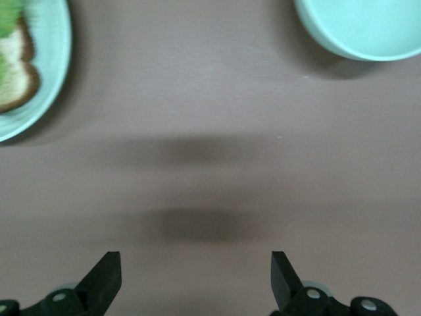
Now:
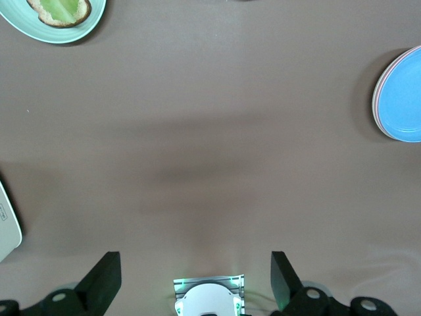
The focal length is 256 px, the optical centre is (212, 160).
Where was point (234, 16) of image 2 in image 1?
[316, 105]
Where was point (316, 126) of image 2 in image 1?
out of view
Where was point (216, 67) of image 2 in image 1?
[275, 194]
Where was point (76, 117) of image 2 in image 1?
out of view
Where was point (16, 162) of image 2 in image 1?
out of view
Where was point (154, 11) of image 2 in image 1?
[163, 91]
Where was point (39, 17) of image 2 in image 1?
out of view
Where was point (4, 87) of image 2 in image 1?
out of view
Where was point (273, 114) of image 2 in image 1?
[375, 278]
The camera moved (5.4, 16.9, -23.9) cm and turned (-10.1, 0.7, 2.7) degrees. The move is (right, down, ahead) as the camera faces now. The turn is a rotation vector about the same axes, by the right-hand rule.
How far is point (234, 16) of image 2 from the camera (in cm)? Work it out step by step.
In image 1: (316, 105)
Lens distortion: small
With the camera's turn undone = (316, 105) rotated by (10.1, -0.7, -2.7) degrees = (314, 51)
Shift in x = 314 − 234 = 80 px
Pixels from centre = 314 − 212 = 102 px
Depth = (focal length × move right − pixels from centre × move ahead) / shift = (256 × 5.4 − 102 × (-23.9)) / 80 = (1382.4 − (-2437.8)) / 80 = 3820.2 / 80 = 47.8 cm
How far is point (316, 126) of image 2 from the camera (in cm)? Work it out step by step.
In image 1: out of view, so can't triangulate
Depth ≈ 55.8 cm
